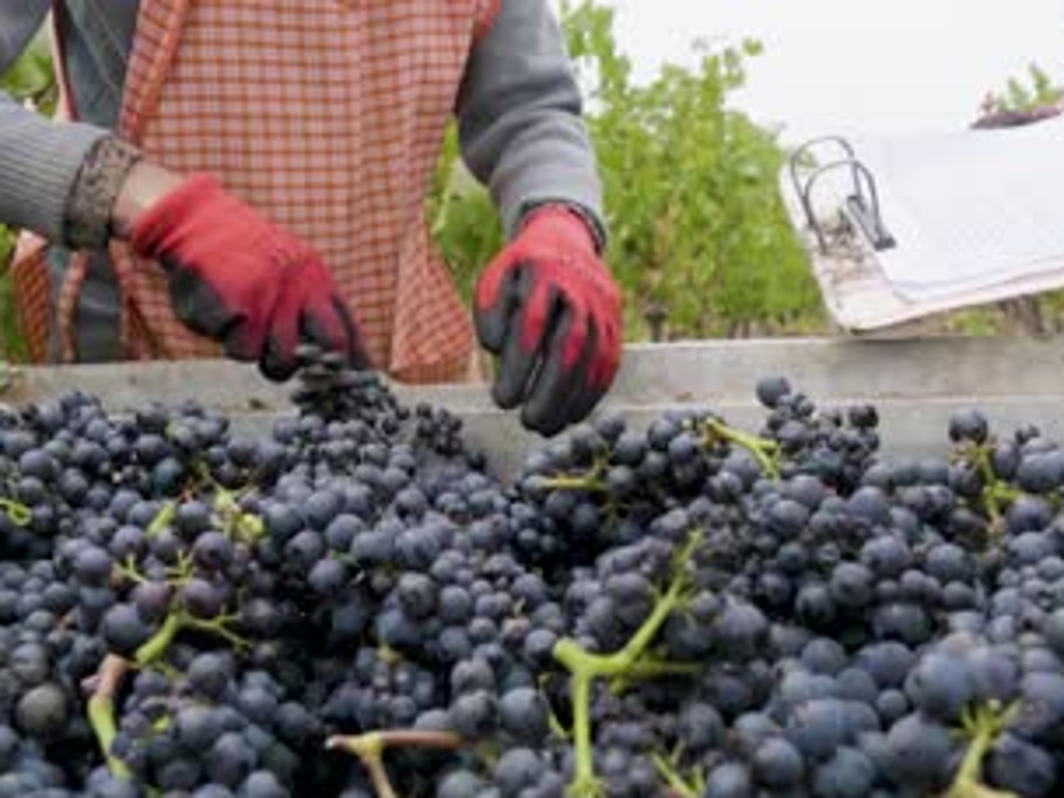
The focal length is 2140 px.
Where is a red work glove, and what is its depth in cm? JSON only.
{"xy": [551, 320], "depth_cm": 122.5}
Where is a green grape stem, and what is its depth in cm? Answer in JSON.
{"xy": [617, 670], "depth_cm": 79.1}
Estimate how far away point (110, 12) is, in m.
1.37
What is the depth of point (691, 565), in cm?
79.8
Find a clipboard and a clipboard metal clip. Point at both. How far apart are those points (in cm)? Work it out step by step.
Clipboard: at (869, 232), depth: about 133.4 cm
Clipboard metal clip: at (852, 204), depth: about 136.3 cm
Offset in the image plane: about 2.2 cm
Depth offset = 136.3 - 133.4 = 2.9 cm
Distance = sqrt(offset in the image plane^2 + depth offset^2) = sqrt(2.2^2 + 2.9^2) = 3.6 cm
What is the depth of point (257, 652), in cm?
85.2
